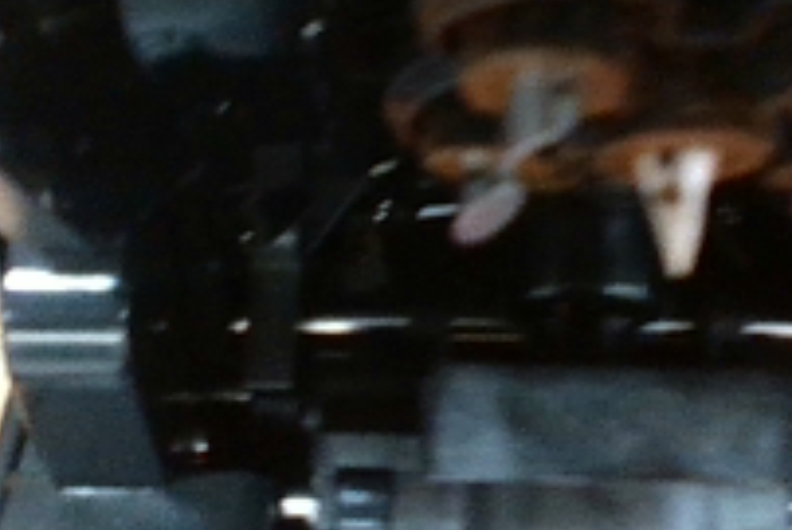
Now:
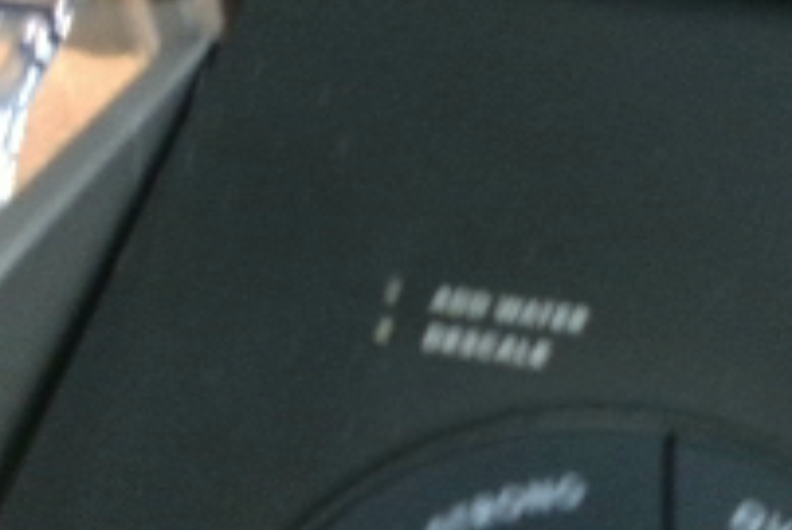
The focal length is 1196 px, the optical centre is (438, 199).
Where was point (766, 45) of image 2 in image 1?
out of view
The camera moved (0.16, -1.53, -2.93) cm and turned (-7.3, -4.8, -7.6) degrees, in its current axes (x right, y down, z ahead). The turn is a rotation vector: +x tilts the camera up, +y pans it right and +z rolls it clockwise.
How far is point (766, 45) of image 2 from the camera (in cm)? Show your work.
Same point in image 1: out of view, so can't triangulate
Depth ≈ 14.5 cm
